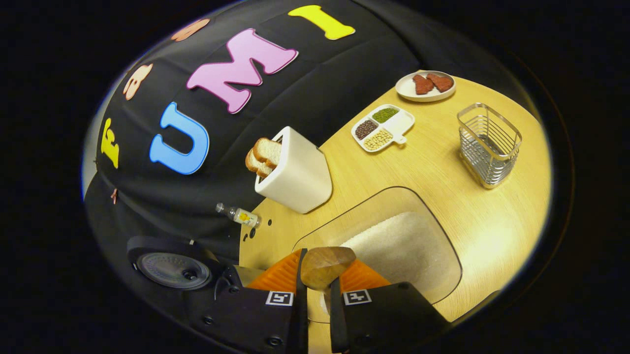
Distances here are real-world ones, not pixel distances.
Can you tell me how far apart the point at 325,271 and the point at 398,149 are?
1.082 feet

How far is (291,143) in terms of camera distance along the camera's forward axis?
1.180 feet

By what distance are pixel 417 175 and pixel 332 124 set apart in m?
0.450

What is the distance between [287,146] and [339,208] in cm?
19.9

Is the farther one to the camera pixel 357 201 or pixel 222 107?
pixel 222 107

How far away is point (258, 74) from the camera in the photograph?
16.23 inches

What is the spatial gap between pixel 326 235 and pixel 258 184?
20.6 cm

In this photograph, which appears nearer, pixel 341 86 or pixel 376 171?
pixel 376 171

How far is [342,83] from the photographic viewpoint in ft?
1.664

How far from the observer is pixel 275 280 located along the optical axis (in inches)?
3.10

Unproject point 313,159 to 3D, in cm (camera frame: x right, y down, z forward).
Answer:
(-0.7, -6.2, 39.7)

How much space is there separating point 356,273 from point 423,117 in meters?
0.405

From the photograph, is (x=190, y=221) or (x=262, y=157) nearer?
(x=262, y=157)

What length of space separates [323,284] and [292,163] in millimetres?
268

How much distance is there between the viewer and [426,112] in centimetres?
29.4

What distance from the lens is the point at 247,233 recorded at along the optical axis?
0.631 metres

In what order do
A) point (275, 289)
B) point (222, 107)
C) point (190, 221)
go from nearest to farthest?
point (275, 289) → point (222, 107) → point (190, 221)

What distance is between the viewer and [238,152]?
574 millimetres

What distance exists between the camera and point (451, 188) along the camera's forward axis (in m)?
0.191

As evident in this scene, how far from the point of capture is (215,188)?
646mm

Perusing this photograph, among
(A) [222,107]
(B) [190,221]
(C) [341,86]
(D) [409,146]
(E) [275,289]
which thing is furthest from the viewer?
(B) [190,221]

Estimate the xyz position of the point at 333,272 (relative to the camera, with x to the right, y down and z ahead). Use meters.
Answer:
(0.011, 0.065, 0.083)

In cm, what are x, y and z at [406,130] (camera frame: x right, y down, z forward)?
(21.0, -13.5, 30.9)
